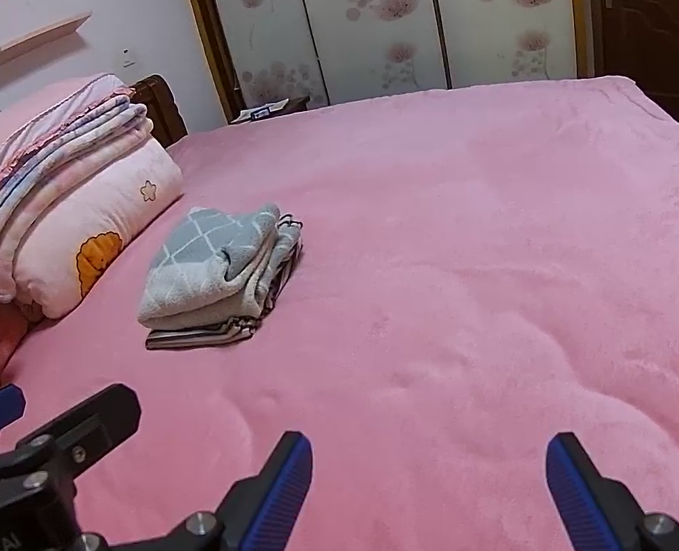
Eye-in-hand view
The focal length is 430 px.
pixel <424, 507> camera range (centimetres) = 33
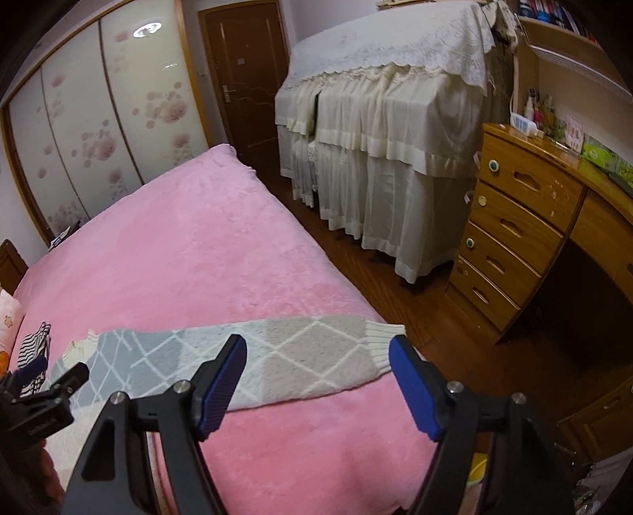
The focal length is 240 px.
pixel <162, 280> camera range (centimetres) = 46
